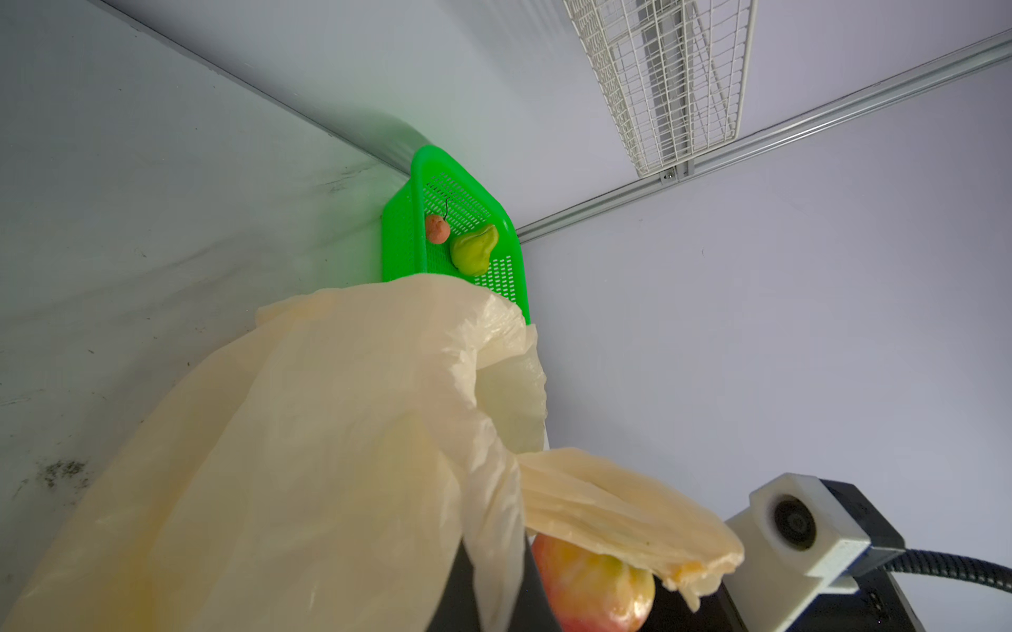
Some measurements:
A rope from the camera is just long enough to reach the small red fruit at pixel (585, 606). Would it reach the pear at pixel (472, 246) too?
Answer:
no
First claim: the pear at pixel (472, 246) is closer to the camera than the small red fruit at pixel (585, 606). Second claim: the small red fruit at pixel (585, 606) is closer to the camera than the pear at pixel (472, 246). Which should be accepted, the first claim or the second claim?
Answer:
the second claim
